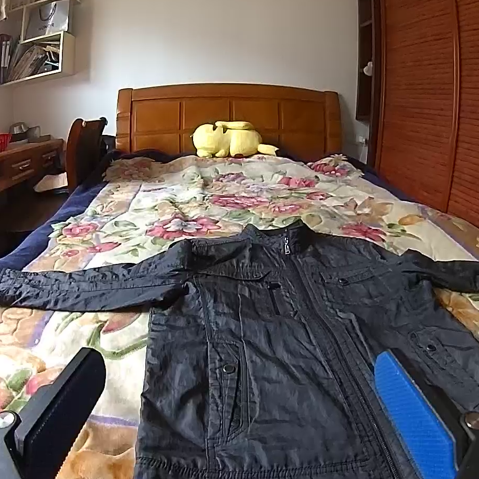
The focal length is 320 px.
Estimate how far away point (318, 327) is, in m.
0.46
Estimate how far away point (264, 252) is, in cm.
69.8
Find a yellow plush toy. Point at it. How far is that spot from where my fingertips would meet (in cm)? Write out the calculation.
Where the fingertips would meet: pixel (238, 350), depth ≈ 13.1 cm
Yellow plush toy: pixel (219, 140), depth ≈ 160.1 cm
Ahead = object depth - fingertip depth = 160.1 - 13.1 = 147.0 cm
Right of the fingertips ≈ -10.0 cm
Down from the fingertips ≈ -69.0 cm
Total distance = √(ahead² + right² + down²) = √(147.0² + (-10.0)² + (-69.0)²) = 162.7 cm
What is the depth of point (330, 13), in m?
1.51
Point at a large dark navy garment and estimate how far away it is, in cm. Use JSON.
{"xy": [263, 417], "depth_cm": 30.7}
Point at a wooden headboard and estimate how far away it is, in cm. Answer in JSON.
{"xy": [300, 120], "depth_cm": 179.9}
